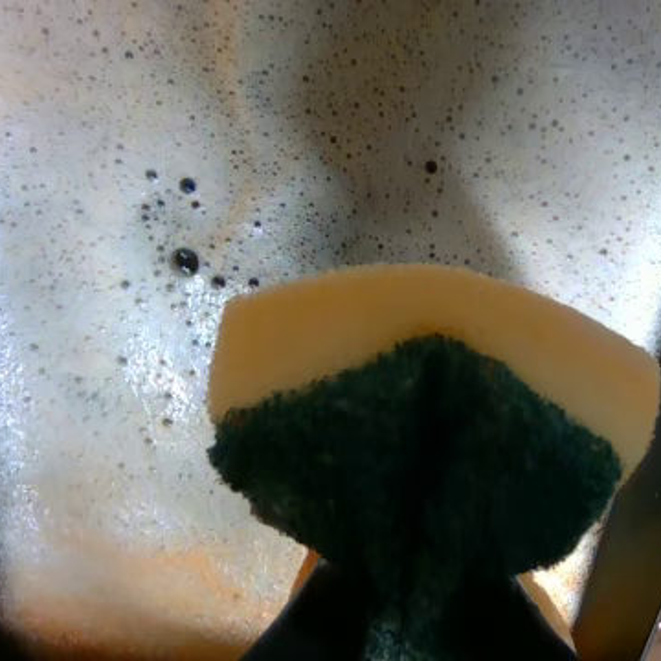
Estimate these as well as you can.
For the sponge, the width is 43 millimeters.
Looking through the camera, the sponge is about 69 millimeters away.
